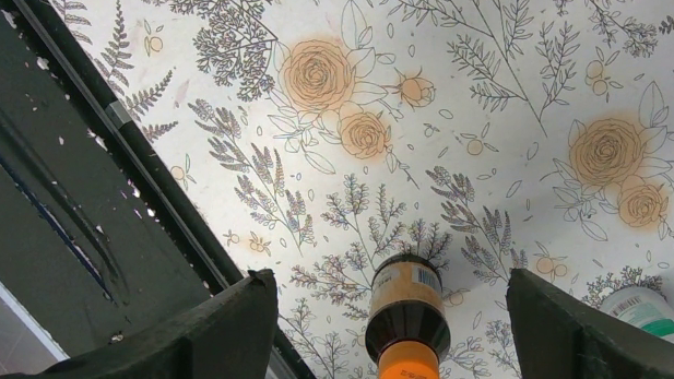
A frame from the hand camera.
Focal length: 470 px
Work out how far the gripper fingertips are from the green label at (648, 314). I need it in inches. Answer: Approximately 7.8 in.
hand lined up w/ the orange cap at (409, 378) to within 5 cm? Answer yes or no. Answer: No.
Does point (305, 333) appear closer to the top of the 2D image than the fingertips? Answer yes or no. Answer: No.
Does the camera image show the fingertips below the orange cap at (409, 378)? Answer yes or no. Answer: No.
